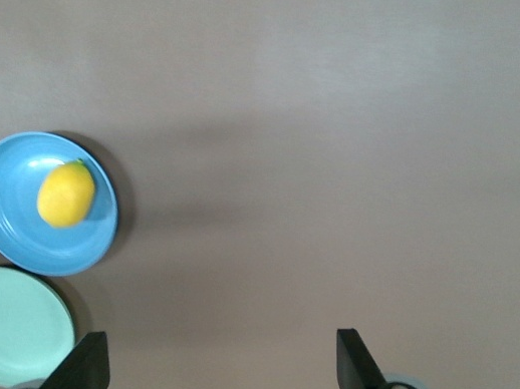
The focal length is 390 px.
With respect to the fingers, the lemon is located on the left.
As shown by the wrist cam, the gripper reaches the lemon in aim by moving up.
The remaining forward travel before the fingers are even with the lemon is thirty-one centimetres.
